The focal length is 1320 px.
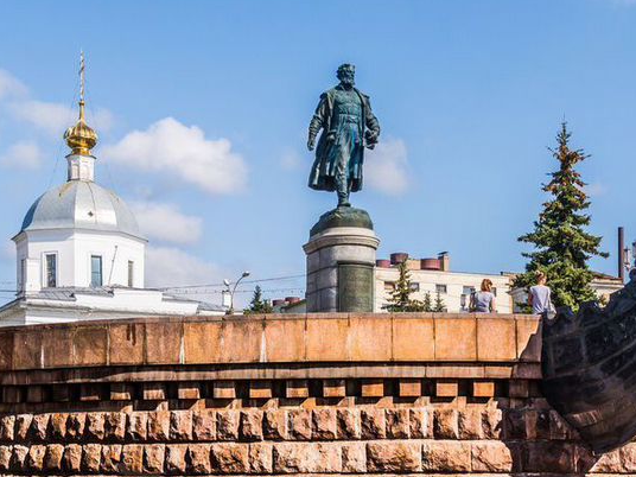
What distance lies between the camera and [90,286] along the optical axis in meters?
71.7

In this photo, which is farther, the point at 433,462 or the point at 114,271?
the point at 114,271

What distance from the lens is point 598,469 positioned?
49.5 ft

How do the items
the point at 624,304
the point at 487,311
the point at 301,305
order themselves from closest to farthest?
the point at 624,304
the point at 487,311
the point at 301,305

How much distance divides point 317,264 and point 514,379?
5.79 meters

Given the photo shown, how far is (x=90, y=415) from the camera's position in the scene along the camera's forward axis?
15392 millimetres

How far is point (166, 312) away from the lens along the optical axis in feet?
227

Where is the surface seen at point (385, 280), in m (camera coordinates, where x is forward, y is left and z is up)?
(76.44, -3.88, -2.44)

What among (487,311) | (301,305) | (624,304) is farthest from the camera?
(301,305)

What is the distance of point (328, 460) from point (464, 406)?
5.48 ft

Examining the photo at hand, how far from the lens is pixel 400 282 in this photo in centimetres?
5233

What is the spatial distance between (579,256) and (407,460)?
2601 cm

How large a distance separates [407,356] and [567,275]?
80.6 ft

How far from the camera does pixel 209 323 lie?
591 inches

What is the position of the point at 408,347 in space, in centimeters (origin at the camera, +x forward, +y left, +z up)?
(1478, -102, -122)

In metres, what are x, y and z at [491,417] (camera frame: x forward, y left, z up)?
(14.81, -1.95, -2.01)

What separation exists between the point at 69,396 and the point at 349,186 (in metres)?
6.47

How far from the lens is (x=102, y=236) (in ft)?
238

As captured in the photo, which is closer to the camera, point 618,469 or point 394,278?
point 618,469

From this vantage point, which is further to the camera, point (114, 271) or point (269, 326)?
point (114, 271)

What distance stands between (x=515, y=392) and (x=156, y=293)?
184 ft

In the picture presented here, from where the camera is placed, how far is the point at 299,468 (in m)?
14.5

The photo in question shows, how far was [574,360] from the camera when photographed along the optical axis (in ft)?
47.9
